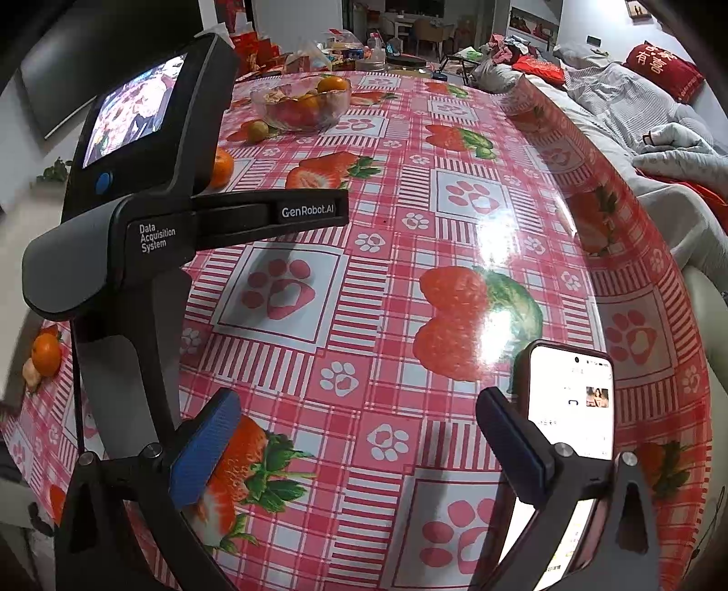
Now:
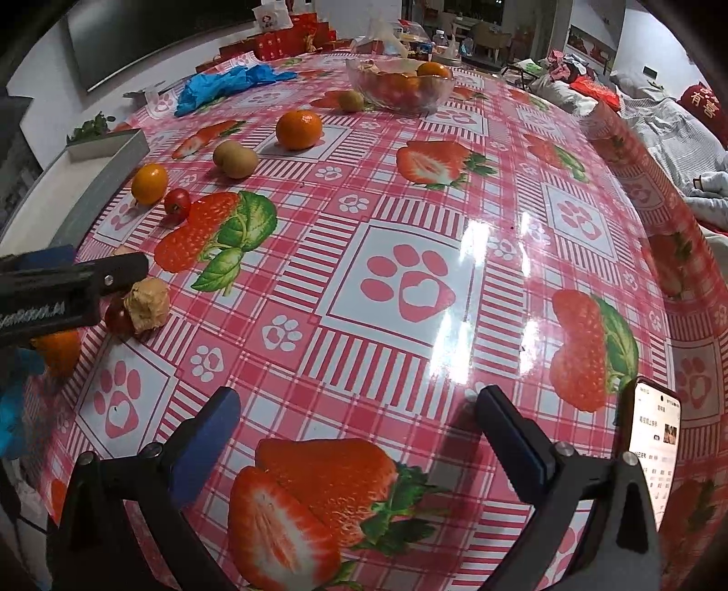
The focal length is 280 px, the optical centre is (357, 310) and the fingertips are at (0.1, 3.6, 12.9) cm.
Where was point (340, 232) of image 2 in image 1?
[230, 256]
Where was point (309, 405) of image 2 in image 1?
[205, 391]
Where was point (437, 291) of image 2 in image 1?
[299, 292]
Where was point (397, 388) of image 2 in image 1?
[263, 372]
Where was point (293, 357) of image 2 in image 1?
[195, 357]
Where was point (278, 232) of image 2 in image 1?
[188, 264]
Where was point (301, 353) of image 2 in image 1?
[201, 353]
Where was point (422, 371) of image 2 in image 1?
[282, 357]
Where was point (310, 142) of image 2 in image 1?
[217, 180]
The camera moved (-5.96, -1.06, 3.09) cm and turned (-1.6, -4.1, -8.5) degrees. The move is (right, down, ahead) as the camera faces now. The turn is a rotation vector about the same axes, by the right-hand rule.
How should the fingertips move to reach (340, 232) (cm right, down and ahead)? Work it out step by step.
Same point in image 1: (230, 256)
Lens distortion: too large to triangulate
Estimated depth ≈ 15.6 cm
Right of the camera ≈ -1.0 cm
Down from the camera ≈ -4.5 cm
Offset = (right, down, depth) - fingertips = (-1.0, -4.5, 15.6) - (0.1, 3.6, 12.9) = (-1.1, -8.1, 2.7) cm
Between the fingers? no
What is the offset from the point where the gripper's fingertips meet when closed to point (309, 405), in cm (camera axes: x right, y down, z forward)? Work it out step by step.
Same point in image 1: (205, 391)
Lens distortion: too large to triangulate
Estimated depth ≈ 11.1 cm
Right of the camera ≈ -2.0 cm
Down from the camera ≈ 3.9 cm
Offset = (right, down, depth) - fingertips = (-2.0, 3.9, 11.1) - (0.1, 3.6, 12.9) = (-2.1, 0.3, -1.8) cm
Between the fingers? maybe
